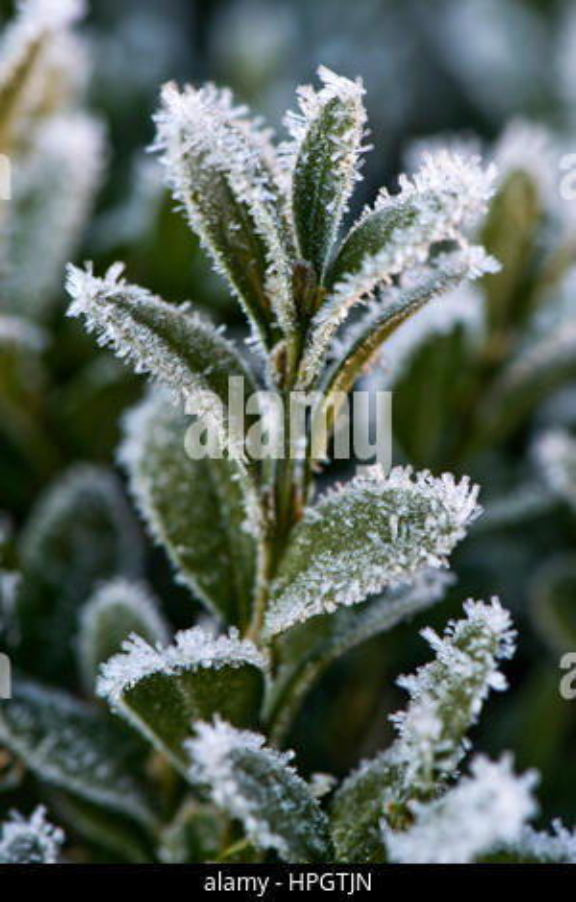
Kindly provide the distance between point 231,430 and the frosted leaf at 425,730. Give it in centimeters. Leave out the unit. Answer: 2.5
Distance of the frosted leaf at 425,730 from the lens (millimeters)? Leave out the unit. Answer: 103
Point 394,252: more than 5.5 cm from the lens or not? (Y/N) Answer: Y
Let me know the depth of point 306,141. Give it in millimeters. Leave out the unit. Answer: 111
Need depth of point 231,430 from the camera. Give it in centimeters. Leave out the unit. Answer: 11.0
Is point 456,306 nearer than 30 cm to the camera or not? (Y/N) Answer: Y
